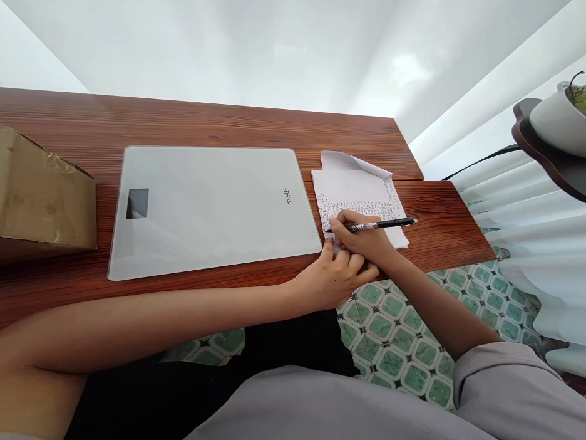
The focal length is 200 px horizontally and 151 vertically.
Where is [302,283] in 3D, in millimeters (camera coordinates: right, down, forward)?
(13, 107, 251)

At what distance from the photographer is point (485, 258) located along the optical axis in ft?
1.179

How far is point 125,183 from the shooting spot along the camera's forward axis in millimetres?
304

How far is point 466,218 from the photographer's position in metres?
0.392

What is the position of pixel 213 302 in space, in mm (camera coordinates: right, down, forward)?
(-83, 116, 221)

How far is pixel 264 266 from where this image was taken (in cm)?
29.0

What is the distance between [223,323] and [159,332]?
57mm

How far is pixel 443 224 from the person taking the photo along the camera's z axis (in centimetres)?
36.9

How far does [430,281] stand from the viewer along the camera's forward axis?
0.269 m

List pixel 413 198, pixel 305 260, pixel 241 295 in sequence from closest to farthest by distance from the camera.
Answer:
pixel 241 295
pixel 305 260
pixel 413 198

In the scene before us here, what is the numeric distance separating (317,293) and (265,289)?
0.064 m

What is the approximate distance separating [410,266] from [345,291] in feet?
0.353

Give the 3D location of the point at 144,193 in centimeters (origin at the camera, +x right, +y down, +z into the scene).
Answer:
(-20.7, -4.9, 30.1)

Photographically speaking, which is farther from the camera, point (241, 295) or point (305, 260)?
point (305, 260)

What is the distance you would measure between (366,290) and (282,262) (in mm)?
660

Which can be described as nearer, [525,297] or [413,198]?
[413,198]

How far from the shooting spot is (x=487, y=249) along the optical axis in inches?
14.33

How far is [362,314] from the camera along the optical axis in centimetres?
74.9

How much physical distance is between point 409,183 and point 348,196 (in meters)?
0.165

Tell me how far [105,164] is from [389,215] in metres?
0.486

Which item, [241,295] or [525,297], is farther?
[525,297]

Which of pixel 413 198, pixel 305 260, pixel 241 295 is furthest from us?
pixel 413 198

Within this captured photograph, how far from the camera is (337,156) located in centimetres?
39.3
